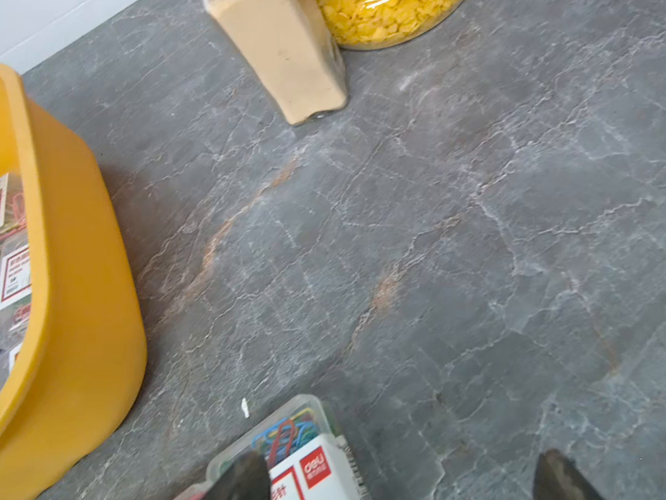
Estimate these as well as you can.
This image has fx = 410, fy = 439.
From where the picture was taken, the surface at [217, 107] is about 303 millimeters away.
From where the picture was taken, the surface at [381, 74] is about 250 millimeters away.
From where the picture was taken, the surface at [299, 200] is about 241 millimeters away.
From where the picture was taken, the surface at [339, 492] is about 148 millimeters away.
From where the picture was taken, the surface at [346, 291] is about 206 millimeters away.
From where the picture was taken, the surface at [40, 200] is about 209 millimeters away.
